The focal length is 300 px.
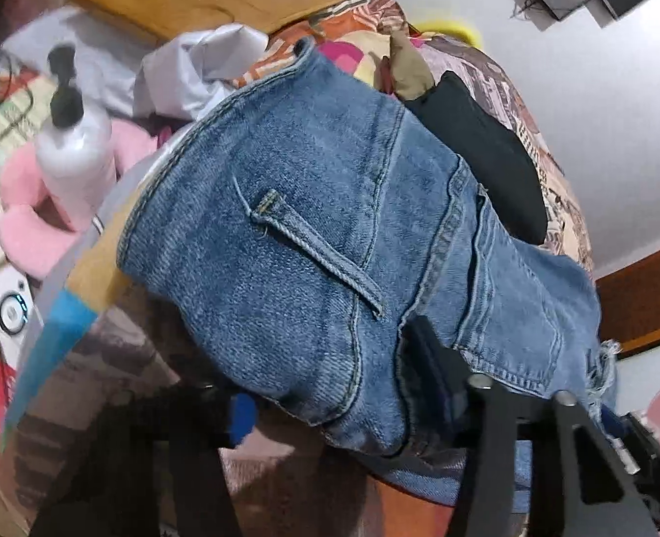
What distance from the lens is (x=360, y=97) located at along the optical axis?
0.14 meters

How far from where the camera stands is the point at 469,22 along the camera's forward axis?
0.97 meters

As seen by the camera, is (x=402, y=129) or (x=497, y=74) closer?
(x=402, y=129)

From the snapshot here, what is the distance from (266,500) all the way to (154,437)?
0.06 m

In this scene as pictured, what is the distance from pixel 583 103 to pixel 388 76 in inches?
62.52

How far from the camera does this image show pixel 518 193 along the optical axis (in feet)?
1.04

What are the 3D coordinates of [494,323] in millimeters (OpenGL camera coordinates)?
(87, -30, -142)

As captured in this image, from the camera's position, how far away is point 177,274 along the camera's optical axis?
0.07 m

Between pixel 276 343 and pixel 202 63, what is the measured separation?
288 millimetres

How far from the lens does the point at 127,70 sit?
0.25 metres

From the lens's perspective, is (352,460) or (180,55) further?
(180,55)

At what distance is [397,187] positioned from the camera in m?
0.13

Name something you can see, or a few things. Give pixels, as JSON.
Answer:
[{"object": "cushion", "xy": [33, 229]}, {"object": "pump bottle", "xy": [74, 146]}]

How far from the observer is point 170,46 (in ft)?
0.65

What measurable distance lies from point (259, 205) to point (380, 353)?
0.211 ft

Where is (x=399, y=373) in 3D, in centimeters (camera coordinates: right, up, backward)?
(2.4, -3.7, -10.0)

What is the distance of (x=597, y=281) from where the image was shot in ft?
5.77
